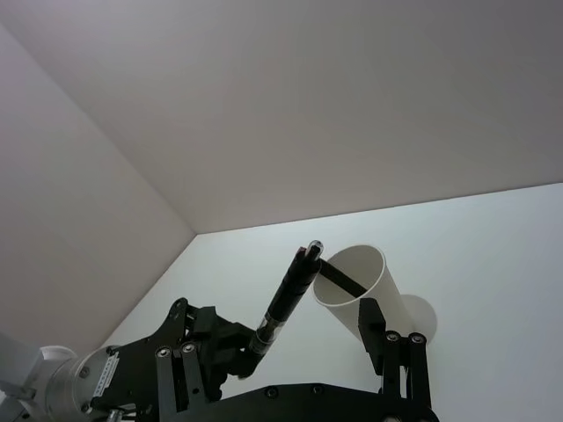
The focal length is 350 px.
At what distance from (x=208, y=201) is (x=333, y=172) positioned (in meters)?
0.398

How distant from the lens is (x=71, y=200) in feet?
2.782

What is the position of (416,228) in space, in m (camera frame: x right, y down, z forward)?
(0.216, 0.026, 0.544)

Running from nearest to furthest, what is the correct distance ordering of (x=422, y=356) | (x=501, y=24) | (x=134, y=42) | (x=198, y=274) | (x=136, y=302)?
1. (x=422, y=356)
2. (x=501, y=24)
3. (x=134, y=42)
4. (x=198, y=274)
5. (x=136, y=302)

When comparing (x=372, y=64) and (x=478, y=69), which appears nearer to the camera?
(x=478, y=69)

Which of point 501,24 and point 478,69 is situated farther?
point 478,69

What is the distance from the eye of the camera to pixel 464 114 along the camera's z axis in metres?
0.450

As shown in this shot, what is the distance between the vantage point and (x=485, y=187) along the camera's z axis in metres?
0.509

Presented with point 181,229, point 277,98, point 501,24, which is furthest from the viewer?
point 181,229

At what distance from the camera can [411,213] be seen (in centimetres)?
57.8

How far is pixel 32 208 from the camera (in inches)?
31.12

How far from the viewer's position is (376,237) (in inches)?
22.99

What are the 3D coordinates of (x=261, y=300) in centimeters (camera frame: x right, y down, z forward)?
(-3.2, 16.5, 64.4)

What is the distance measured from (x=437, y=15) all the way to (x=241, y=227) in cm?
65.2

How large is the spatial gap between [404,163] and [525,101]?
0.177 m

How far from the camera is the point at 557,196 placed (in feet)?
1.435

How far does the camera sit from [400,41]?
424 millimetres

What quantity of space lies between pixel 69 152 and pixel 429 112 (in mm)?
824

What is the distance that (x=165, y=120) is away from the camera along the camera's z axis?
75.3 cm

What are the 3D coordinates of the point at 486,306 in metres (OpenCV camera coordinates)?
(0.235, 0.107, 0.389)

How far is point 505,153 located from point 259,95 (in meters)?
0.379

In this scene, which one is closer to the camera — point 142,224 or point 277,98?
point 277,98

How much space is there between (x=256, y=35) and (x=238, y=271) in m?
0.468
